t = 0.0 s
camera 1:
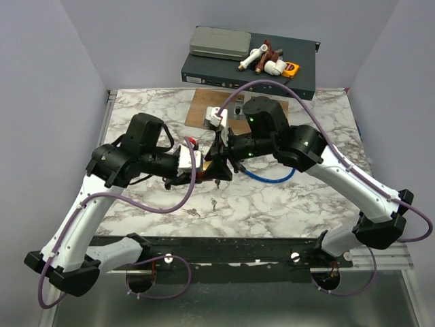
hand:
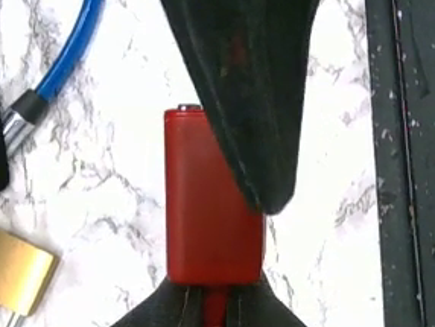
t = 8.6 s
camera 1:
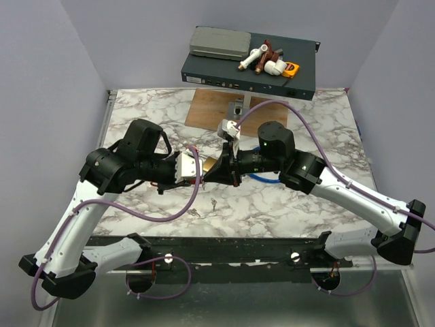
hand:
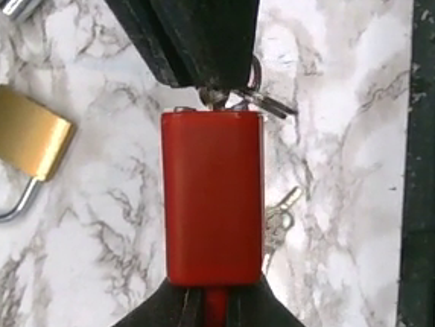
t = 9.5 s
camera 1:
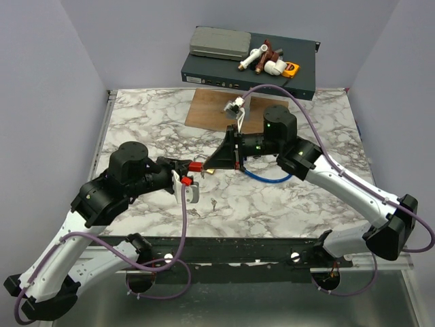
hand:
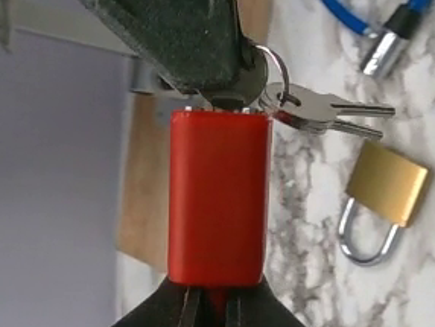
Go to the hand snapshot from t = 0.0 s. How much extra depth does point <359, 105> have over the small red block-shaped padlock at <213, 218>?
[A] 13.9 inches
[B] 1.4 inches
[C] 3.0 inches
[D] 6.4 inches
A
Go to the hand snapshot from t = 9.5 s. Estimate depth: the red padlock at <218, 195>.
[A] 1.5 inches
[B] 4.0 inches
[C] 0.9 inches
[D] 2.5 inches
B
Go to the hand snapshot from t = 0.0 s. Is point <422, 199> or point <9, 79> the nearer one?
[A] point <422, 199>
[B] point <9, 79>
A
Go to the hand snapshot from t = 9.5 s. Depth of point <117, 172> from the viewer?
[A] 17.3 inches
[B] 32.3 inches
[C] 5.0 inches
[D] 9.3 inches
B
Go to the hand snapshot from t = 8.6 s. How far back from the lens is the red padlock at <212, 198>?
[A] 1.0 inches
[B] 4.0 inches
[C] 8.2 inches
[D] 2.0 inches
B
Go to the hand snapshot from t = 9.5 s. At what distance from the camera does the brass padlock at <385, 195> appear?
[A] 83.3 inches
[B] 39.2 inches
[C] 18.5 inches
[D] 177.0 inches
C
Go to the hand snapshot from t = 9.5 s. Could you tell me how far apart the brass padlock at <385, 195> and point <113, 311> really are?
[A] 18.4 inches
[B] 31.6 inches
A
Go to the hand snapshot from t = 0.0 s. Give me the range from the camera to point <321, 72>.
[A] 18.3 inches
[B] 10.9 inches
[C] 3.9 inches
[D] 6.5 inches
A
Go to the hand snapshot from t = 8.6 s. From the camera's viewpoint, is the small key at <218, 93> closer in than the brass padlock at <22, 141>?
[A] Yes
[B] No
A
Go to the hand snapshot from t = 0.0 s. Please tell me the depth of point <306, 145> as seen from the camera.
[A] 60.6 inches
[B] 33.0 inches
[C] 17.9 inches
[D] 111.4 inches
C
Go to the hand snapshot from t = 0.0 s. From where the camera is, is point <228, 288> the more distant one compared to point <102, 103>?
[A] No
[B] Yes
A
